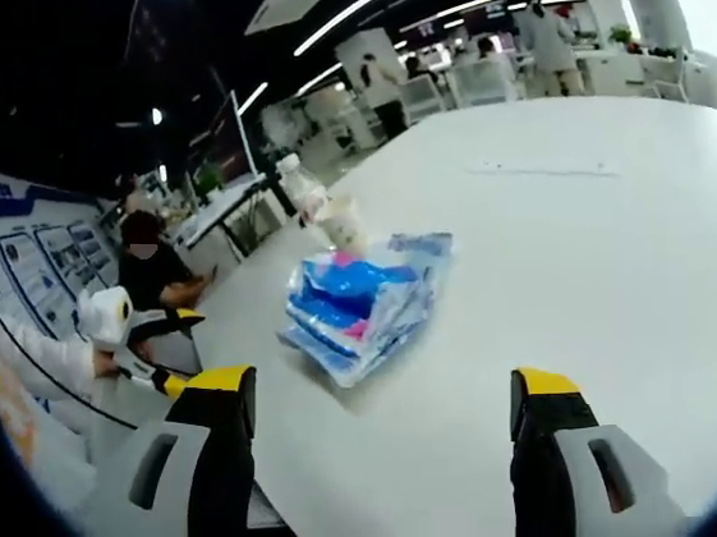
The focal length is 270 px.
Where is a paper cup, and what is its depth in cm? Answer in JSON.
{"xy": [336, 217], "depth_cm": 37.8}
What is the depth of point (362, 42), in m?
3.83
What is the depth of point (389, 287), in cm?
24.7
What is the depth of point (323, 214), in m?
0.42
